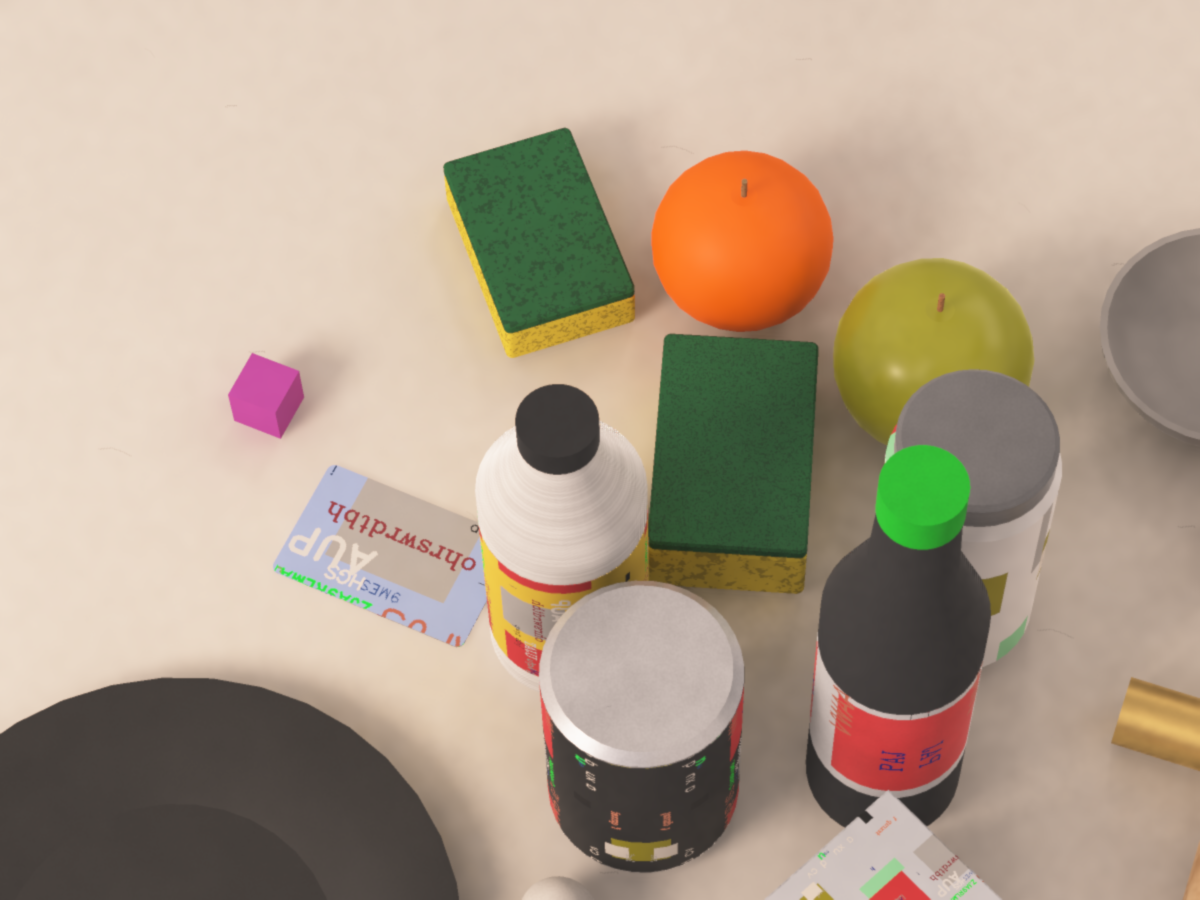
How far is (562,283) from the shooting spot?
1.329 m

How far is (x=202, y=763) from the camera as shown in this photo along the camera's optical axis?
1246 mm

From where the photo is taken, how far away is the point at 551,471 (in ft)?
3.736

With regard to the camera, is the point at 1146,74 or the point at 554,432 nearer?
the point at 554,432

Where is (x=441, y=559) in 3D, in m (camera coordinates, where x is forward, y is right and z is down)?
(1.296, -0.064, 0.044)

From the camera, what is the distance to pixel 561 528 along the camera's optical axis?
1157mm

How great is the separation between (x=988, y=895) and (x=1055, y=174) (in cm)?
36.9

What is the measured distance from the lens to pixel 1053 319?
1347 mm

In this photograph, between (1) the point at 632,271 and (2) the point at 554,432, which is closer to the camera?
(2) the point at 554,432

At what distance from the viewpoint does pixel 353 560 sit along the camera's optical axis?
1.297m

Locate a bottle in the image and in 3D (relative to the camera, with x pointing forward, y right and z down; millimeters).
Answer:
(899, 648), at (1103, 103, 68)

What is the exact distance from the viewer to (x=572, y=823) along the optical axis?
1.212 meters

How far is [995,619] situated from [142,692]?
33.3cm

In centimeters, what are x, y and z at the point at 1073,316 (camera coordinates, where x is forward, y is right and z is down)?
(134.8, 19.9, -5.6)

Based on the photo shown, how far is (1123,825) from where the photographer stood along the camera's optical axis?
1236 mm

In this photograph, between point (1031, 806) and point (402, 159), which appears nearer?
point (1031, 806)

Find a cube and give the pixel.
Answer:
(266, 395)

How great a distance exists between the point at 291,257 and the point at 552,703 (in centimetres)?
30.4

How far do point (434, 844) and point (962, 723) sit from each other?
0.682 ft
